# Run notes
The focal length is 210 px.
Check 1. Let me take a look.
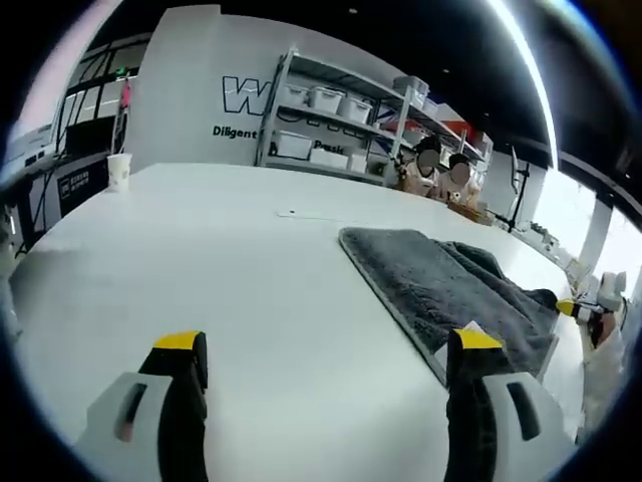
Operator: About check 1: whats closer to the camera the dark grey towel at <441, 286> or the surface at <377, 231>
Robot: dark grey towel at <441, 286>
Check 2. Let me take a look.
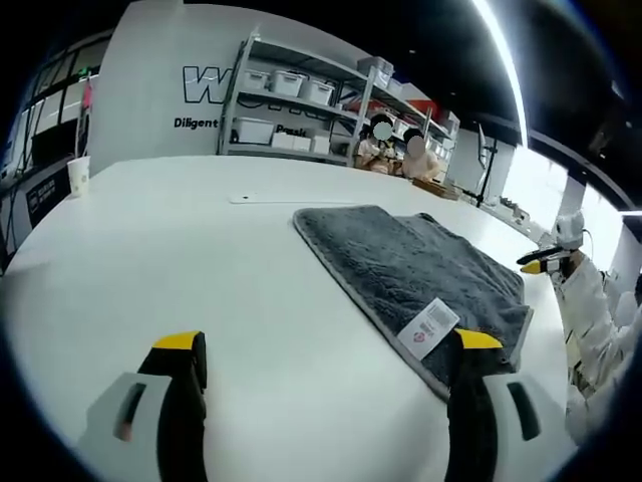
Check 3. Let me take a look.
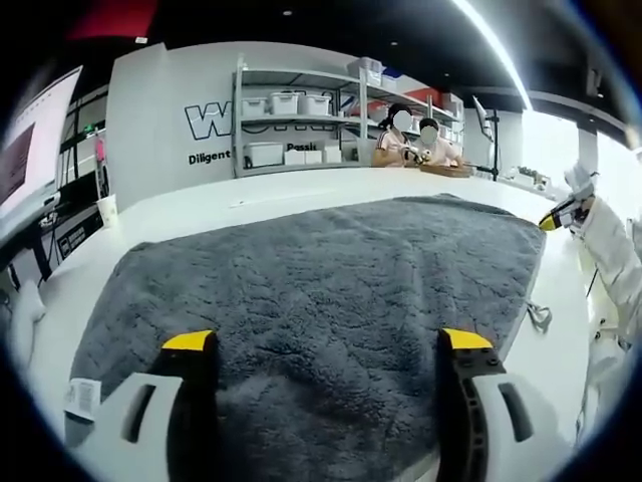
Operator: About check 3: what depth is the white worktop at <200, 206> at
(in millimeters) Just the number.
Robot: 453
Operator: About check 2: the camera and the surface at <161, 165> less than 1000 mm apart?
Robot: yes
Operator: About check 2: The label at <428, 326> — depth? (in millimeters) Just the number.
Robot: 149
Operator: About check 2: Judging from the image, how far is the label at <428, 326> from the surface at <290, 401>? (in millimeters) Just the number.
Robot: 120
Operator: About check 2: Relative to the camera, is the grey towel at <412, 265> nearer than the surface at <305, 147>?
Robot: yes
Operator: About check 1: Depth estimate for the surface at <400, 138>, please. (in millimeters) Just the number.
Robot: 2260
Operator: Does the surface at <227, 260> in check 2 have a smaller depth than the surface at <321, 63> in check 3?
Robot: yes
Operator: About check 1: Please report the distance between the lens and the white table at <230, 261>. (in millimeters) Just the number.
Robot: 213
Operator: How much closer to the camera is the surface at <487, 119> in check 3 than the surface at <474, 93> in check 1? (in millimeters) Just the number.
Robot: 897
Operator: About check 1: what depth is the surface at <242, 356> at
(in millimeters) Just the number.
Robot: 118
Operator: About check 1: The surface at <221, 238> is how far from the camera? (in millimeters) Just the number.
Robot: 250
